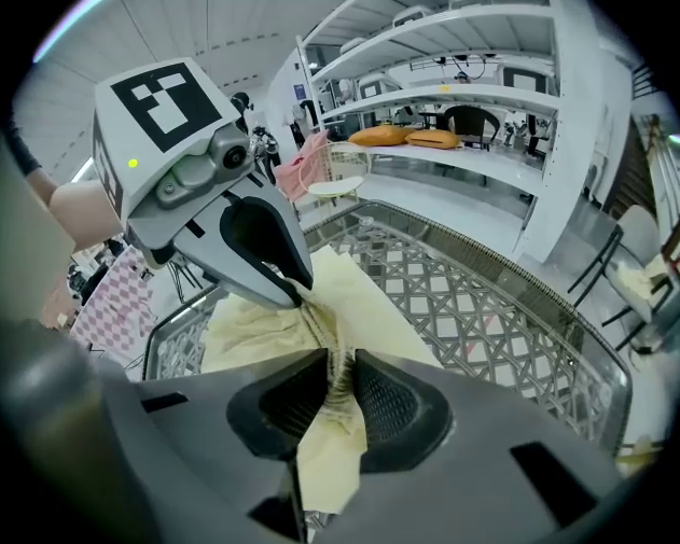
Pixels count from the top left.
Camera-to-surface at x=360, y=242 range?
The surface at x=360, y=242 is at a depth of 11.7 inches.
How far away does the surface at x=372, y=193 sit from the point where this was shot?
From where the picture was taken, the surface at x=372, y=193 is about 62.9 inches away.
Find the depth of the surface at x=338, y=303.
The range from the camera to the surface at x=338, y=303 is 7.4 inches.
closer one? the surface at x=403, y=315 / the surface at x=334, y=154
Between the surface at x=334, y=154 and the surface at x=403, y=315, the nearer to the camera turns out to be the surface at x=403, y=315.
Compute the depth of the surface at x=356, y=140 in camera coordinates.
The distance from the camera to the surface at x=356, y=140 is 42.4 inches.
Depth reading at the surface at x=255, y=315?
From the lens, the surface at x=255, y=315 is about 7.4 inches away.
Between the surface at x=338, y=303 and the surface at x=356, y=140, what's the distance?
A straight line from the surface at x=338, y=303 to the surface at x=356, y=140 would be 55.3 inches long.
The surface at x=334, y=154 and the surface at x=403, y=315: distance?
The straight-line distance between the surface at x=334, y=154 and the surface at x=403, y=315 is 81.9 inches.
